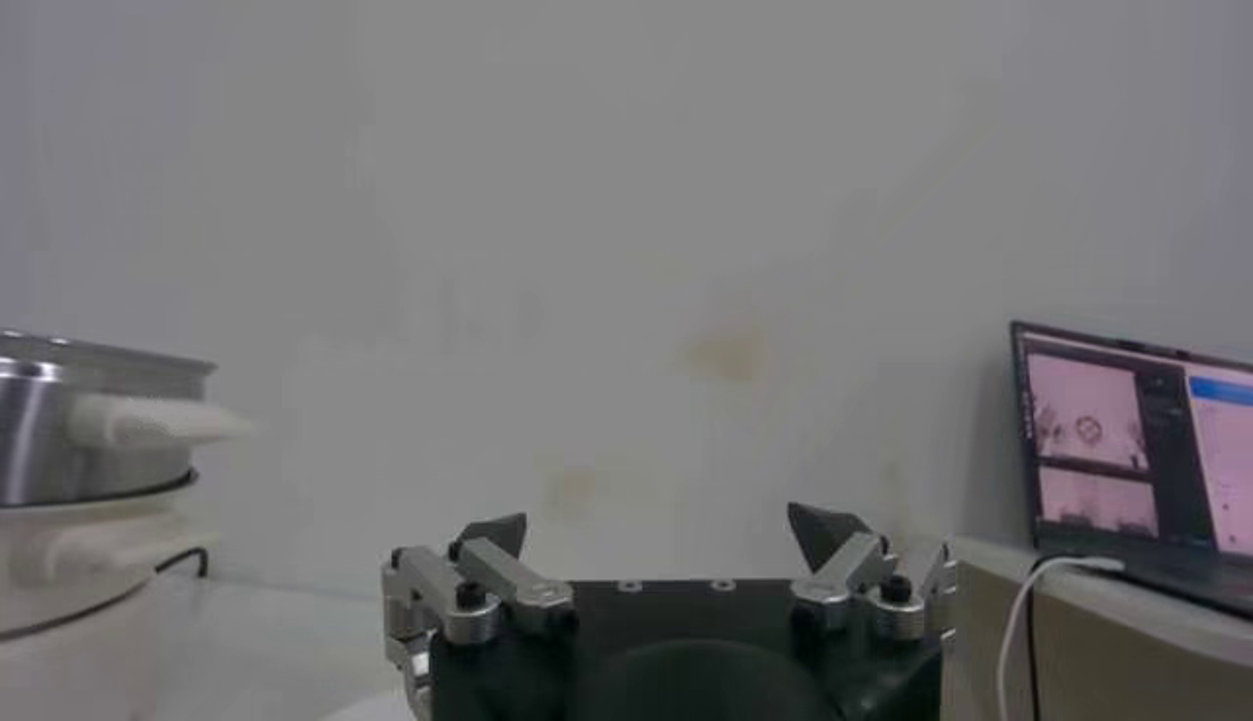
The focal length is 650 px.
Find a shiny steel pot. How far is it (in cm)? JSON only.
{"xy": [106, 416], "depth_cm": 29.3}
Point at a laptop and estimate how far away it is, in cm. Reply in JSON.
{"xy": [1132, 408], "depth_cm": 74.5}
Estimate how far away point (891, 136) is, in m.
0.80
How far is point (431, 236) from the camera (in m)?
0.74
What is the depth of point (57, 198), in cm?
71.0
